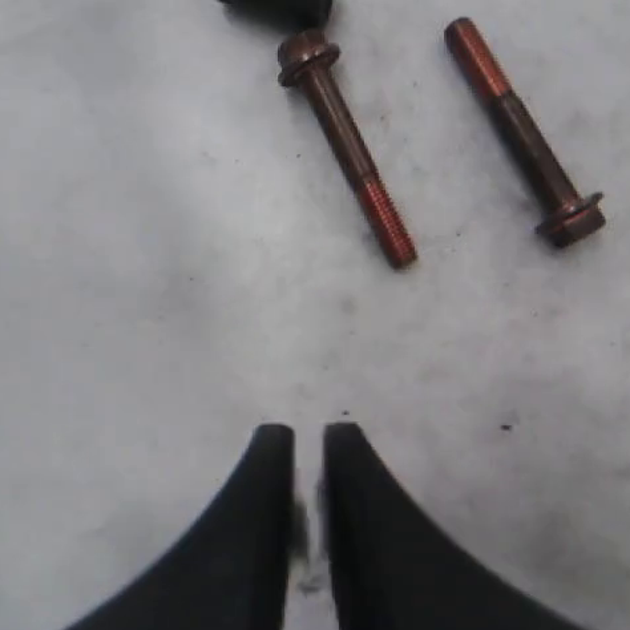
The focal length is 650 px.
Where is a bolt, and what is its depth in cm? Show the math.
Location: (570, 218)
Edges: (489, 47), (581, 238)
Span in the image = √((581 − 489)² + (238 − 47)²) = 212 px
True span ≈ 6.1 cm
Depth = focal length × true span ÷ span in the image = 650 × 6.1 ÷ 212 = 18.7 cm
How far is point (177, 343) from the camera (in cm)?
19.8
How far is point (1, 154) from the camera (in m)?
0.202
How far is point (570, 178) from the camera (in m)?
0.193
